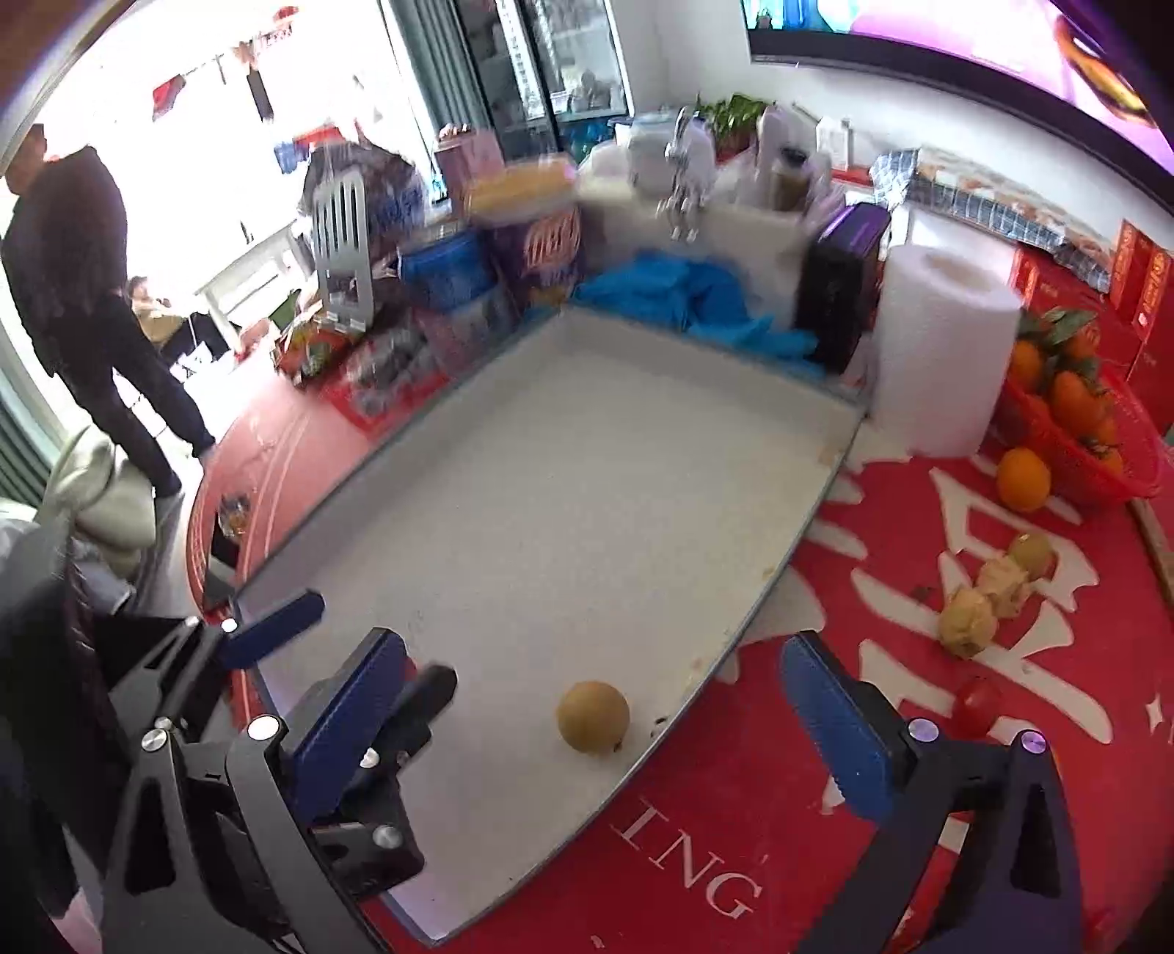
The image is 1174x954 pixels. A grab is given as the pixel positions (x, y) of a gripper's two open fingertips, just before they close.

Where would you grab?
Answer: [[538, 794], [652, 647]]

